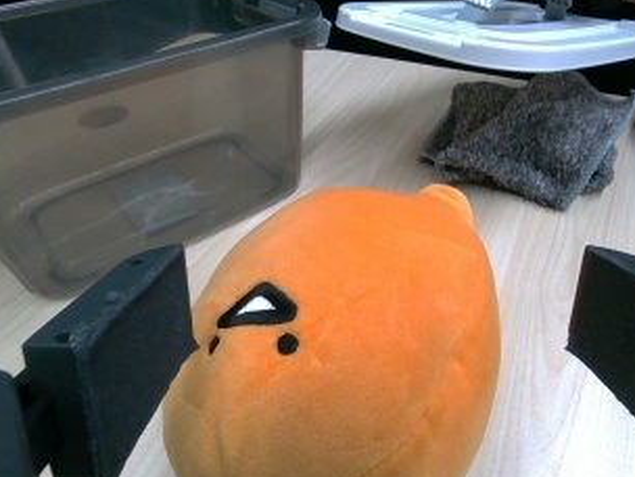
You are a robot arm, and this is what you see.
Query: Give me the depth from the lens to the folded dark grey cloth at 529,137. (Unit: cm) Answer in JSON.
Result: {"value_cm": 32.3}
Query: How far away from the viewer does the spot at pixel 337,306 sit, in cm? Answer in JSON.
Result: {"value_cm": 12.6}
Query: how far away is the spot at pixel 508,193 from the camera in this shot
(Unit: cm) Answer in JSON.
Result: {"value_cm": 33.4}
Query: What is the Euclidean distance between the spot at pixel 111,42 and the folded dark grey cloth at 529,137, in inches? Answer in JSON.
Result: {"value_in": 12.4}
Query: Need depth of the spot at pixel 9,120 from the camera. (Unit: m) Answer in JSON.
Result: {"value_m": 0.205}
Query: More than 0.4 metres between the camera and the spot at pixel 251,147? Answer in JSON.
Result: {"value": false}
